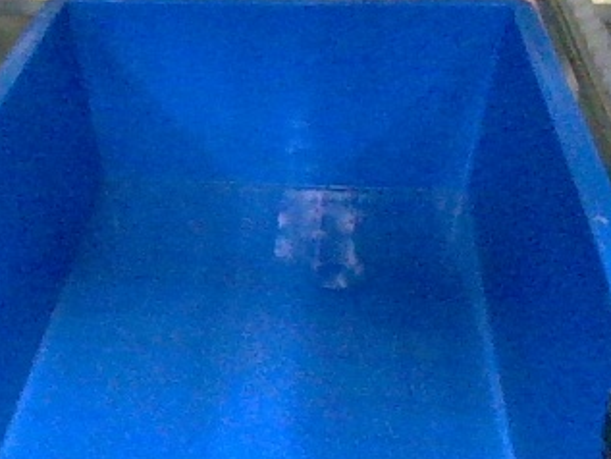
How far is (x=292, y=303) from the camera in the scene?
58.5 centimetres

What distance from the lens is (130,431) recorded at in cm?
48.4

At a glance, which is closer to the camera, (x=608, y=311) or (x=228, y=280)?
(x=608, y=311)

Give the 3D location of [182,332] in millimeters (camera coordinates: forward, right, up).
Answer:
(556, -91, -75)

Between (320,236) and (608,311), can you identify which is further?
(320,236)

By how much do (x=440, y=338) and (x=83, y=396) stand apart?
25.4 cm

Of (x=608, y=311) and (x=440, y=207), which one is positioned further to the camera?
(x=440, y=207)

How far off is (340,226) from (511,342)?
0.196 m

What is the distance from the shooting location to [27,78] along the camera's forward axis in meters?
0.534

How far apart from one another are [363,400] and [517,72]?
258 mm

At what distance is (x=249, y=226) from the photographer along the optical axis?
656 mm

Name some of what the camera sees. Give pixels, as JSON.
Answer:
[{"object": "box", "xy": [187, 83]}]

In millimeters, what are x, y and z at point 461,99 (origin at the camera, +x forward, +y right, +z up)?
(647, 127, 107)

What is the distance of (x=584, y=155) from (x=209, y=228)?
1.032 feet

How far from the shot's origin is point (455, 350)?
0.556 meters

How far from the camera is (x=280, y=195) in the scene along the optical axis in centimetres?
69.3

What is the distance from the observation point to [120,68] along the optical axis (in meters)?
0.631

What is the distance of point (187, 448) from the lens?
0.477 meters
